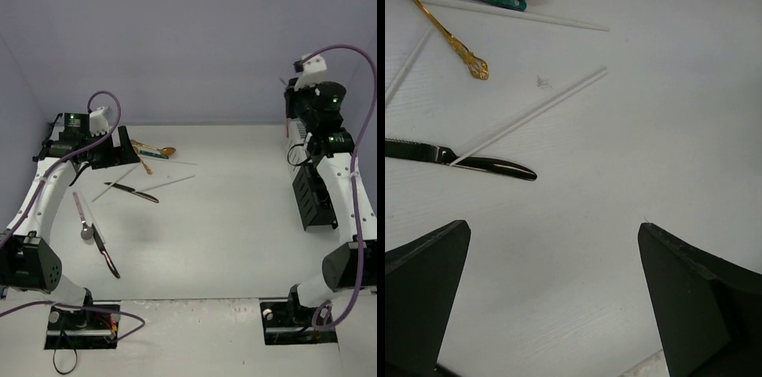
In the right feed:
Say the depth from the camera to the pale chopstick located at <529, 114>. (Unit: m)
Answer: 0.363m.
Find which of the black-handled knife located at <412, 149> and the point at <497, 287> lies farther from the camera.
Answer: The point at <497, 287>.
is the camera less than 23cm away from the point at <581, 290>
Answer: No.
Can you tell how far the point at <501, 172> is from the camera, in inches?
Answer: 13.8in.
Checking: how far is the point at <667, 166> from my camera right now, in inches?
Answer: 18.6in.
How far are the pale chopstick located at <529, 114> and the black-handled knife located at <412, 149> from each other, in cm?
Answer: 13.3cm.
